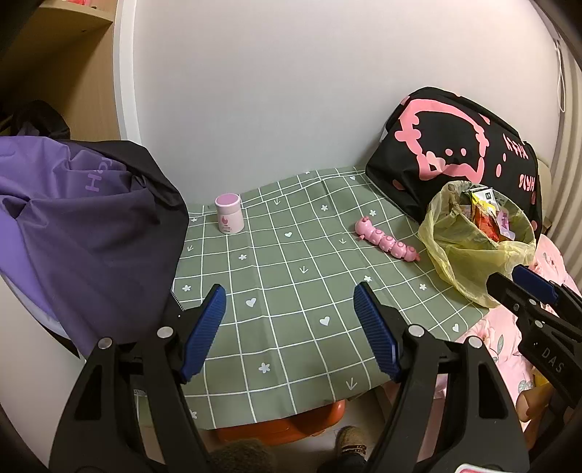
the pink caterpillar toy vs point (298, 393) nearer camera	Point (298, 393).
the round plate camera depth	Not found.
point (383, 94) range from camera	16.6 inches.
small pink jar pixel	(228, 214)
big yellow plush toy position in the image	Not found.
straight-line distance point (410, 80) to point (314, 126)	11.4 inches.
